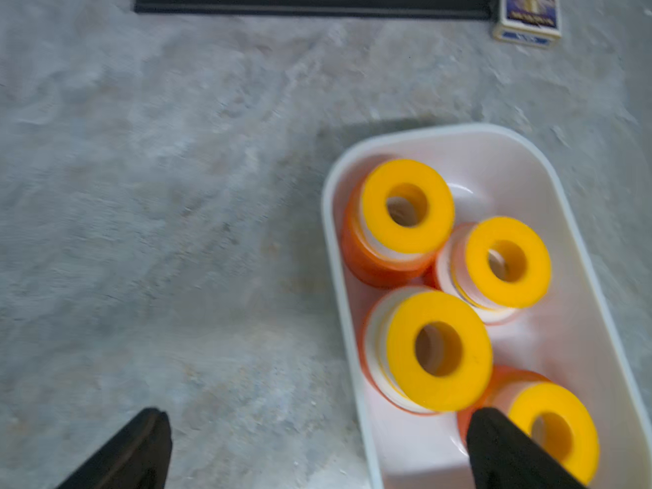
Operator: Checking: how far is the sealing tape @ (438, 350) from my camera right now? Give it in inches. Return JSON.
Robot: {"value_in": 8.4}
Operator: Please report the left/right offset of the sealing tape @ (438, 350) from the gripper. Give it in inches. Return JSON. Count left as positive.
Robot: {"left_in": -3.0}
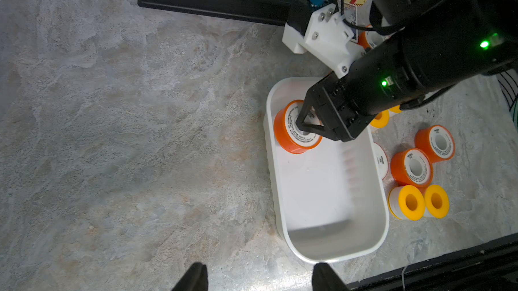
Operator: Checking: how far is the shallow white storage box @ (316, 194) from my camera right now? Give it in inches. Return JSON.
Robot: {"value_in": 12.7}
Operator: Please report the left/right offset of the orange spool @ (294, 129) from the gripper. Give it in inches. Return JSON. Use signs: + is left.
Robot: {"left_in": -1.9}
